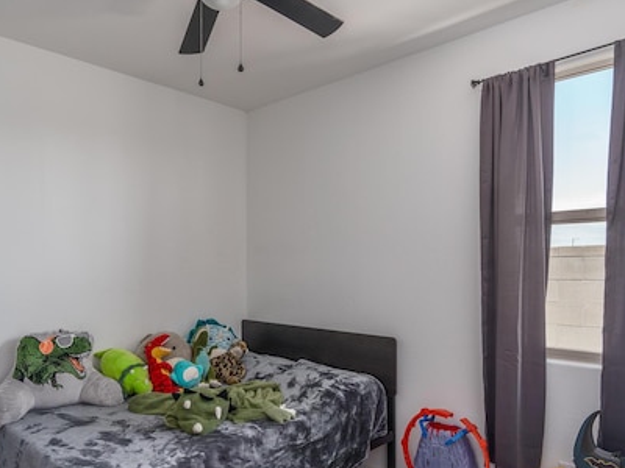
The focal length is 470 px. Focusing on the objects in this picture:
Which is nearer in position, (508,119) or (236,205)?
(508,119)

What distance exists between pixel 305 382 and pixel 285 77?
202cm

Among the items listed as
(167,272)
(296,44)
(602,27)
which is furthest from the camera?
(167,272)

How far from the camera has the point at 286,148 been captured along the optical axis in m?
3.62

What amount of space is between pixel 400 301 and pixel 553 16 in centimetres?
168

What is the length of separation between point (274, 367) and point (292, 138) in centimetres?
172

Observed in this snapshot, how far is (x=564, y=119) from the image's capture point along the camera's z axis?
8.12 ft

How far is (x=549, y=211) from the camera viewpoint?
2.36m

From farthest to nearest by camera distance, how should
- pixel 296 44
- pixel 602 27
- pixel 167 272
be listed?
pixel 167 272, pixel 296 44, pixel 602 27

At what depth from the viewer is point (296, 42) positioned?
108 inches

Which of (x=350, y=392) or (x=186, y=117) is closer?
(x=350, y=392)

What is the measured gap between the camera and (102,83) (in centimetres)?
301

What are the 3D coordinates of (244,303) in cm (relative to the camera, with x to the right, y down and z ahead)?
(-58, 59, 384)

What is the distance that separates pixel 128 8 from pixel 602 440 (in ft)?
9.87

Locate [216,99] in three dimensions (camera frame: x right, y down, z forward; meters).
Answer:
(-0.75, -1.04, 3.65)

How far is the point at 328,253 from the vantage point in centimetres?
330

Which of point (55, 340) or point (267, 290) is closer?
point (55, 340)

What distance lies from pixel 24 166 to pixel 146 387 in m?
1.46

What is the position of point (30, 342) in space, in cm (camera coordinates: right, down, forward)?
(-151, 58, 236)

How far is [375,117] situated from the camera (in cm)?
311

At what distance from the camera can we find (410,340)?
2.85 m

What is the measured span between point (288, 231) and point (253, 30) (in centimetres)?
147

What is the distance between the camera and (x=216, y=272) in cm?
363
